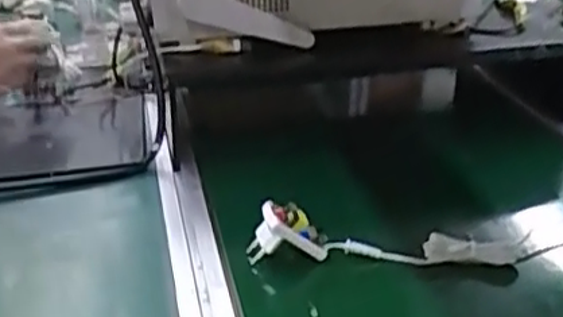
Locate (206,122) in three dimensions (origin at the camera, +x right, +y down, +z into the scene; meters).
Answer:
(-0.108, -0.052, 1.148)

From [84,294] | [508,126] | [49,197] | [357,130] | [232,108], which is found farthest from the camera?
[357,130]

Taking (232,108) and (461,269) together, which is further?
(232,108)

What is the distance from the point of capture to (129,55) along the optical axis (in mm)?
1037

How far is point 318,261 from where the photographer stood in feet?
2.184

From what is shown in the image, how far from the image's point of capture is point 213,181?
117.8 cm

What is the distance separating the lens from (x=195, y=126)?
1.134m

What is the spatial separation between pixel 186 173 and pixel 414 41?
0.989 feet

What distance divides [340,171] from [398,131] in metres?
0.114

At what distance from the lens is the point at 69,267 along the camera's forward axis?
0.676 meters

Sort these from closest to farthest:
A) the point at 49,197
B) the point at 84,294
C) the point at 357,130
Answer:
1. the point at 84,294
2. the point at 49,197
3. the point at 357,130

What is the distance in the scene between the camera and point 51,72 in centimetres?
109.4

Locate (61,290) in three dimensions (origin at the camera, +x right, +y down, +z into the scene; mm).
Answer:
(-179, 107, 648)

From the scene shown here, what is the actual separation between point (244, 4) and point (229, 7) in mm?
19

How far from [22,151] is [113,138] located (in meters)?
0.097

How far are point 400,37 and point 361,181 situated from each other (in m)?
0.442

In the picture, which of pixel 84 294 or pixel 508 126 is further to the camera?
pixel 508 126

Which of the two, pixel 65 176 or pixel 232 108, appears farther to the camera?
pixel 232 108

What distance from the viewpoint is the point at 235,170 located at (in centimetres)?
118.9

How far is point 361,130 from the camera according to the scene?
1275 mm

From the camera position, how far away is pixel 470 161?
113.8 centimetres

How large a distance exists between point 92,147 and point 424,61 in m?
0.381

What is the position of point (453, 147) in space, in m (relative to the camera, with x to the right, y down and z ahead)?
(0.259, -0.016, 1.195)
